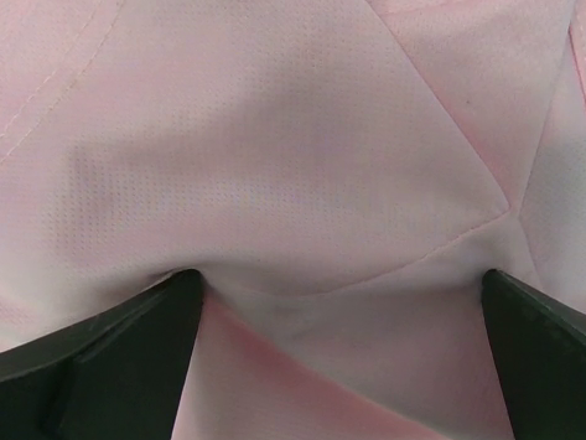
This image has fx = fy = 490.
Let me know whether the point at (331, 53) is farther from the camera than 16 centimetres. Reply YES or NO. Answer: NO
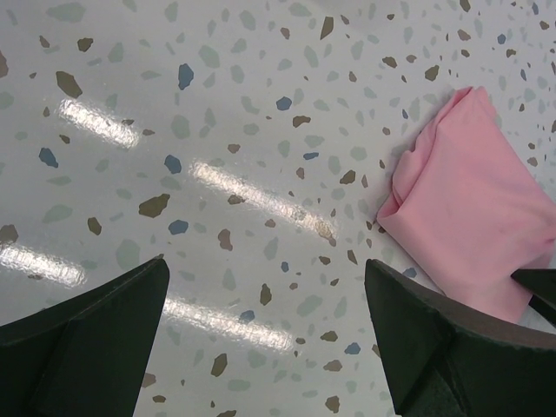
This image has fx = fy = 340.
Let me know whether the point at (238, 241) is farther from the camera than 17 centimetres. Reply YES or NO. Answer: YES
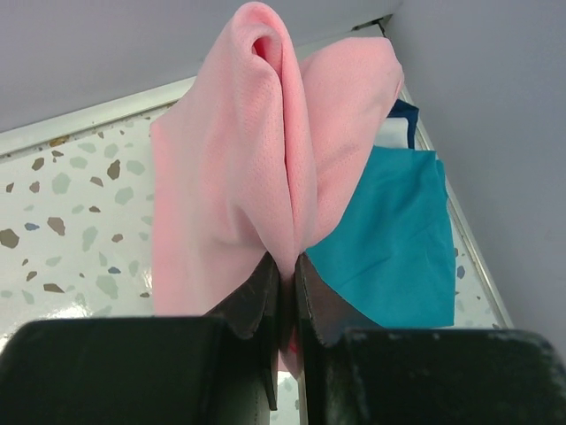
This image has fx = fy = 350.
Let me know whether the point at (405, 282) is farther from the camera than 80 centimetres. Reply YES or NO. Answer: NO
